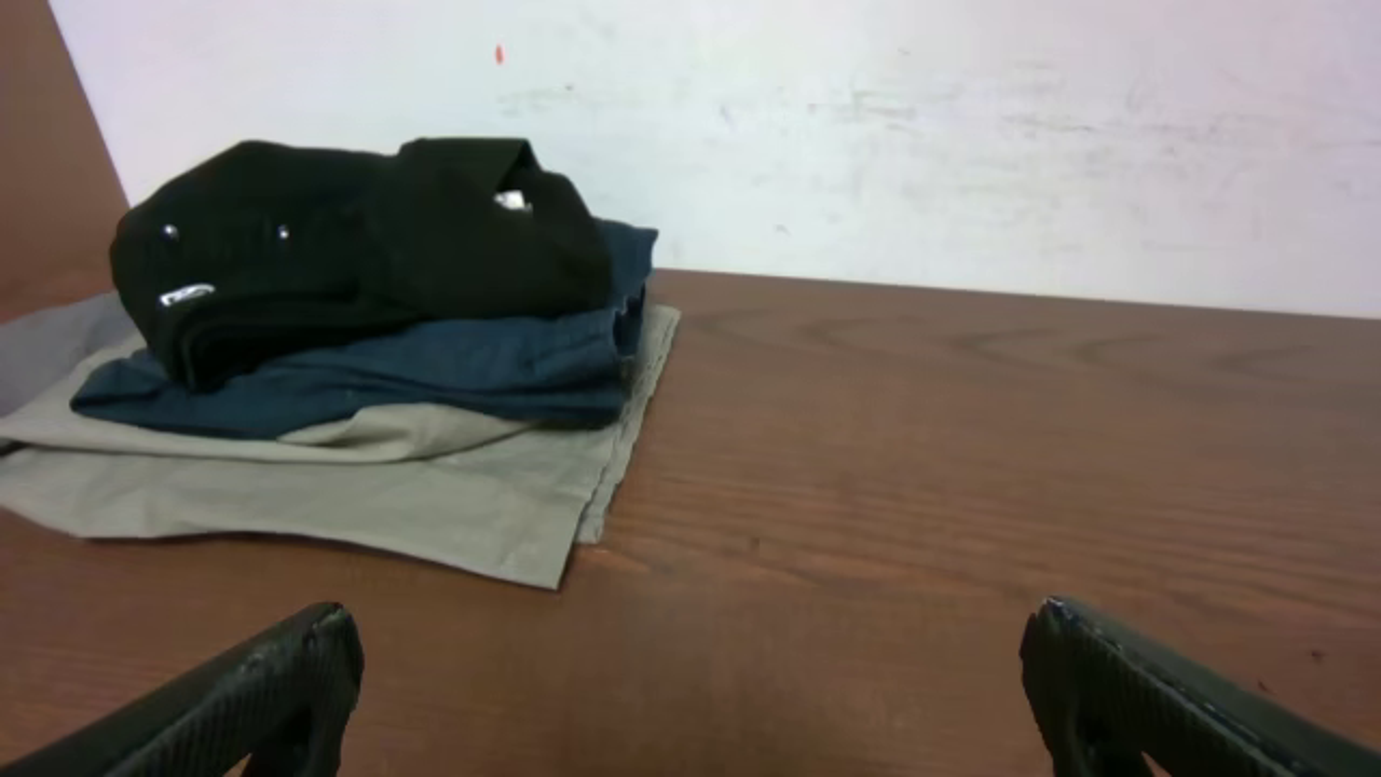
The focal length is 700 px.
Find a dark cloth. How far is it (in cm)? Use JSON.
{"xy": [298, 249], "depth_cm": 34.5}
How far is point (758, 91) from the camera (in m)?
0.53
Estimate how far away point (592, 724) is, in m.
0.26
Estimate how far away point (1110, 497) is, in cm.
38.0
